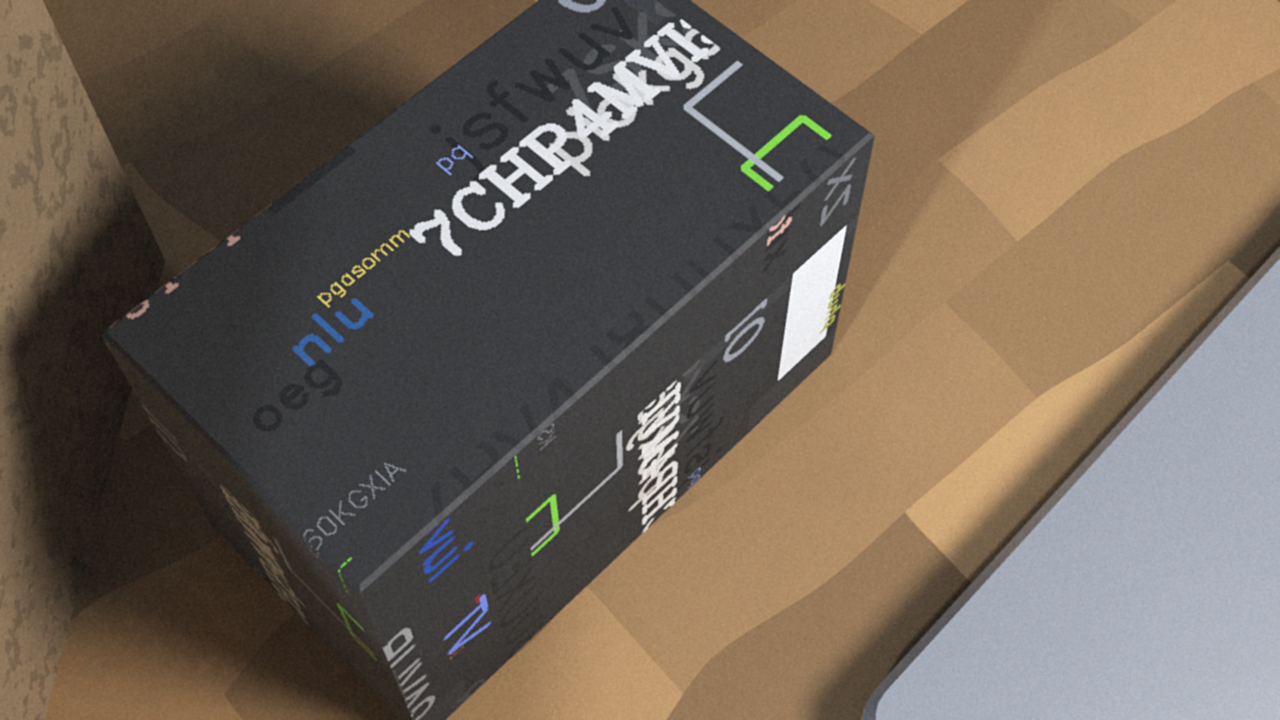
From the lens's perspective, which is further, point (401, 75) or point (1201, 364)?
point (401, 75)

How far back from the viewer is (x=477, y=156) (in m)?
0.29

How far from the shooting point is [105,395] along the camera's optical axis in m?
0.34

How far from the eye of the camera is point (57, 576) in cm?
32.1

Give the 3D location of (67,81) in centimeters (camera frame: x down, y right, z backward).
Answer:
(-5.3, -10.8, -30.9)

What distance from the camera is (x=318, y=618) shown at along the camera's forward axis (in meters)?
0.31

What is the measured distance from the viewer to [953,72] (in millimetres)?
397

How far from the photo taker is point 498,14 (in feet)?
1.33

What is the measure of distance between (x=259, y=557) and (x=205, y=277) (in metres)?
0.06

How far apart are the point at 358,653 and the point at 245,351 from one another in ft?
0.21

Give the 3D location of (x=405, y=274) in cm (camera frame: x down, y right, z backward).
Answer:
(-1.4, -3.9, -27.4)

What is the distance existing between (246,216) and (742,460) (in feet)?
0.42

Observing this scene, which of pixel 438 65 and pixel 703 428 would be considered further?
pixel 438 65

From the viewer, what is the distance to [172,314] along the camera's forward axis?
271mm

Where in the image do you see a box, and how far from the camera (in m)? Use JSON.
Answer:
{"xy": [504, 331], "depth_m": 0.269}

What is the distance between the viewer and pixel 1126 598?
0.32 meters

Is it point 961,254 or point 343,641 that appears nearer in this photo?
point 343,641

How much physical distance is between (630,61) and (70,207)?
11.2cm
